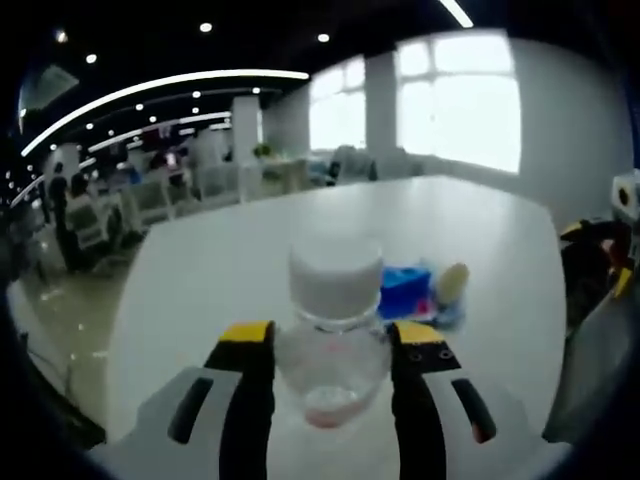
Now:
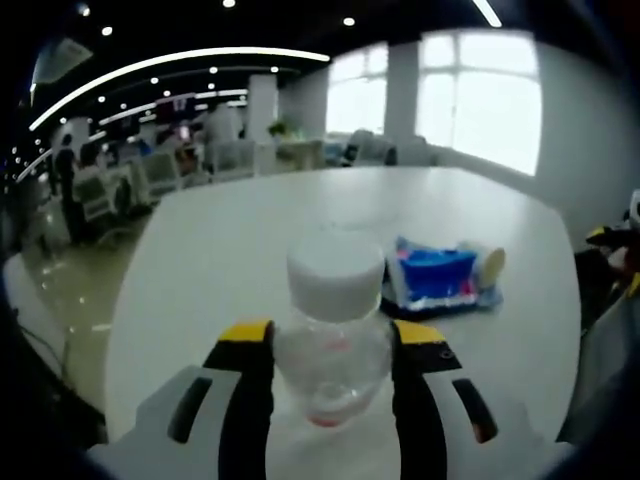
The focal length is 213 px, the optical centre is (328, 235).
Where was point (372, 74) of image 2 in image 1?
[350, 88]
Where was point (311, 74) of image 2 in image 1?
[292, 93]
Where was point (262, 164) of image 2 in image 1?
[248, 186]
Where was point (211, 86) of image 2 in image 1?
[195, 110]
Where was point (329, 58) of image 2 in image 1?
[308, 76]
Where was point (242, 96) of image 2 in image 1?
[226, 119]
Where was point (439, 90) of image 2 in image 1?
[417, 98]
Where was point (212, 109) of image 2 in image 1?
[197, 133]
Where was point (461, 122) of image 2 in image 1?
[441, 128]
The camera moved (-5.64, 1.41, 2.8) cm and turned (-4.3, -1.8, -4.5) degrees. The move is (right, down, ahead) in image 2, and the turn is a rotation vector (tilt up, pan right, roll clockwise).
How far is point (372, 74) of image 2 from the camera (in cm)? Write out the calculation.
Match in image 1: (350, 88)
Lens distortion: too large to triangulate
Depth ≈ 288.9 cm
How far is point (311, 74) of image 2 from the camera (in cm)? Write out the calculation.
Match in image 1: (292, 93)
Lens distortion: too large to triangulate
Depth ≈ 416.1 cm
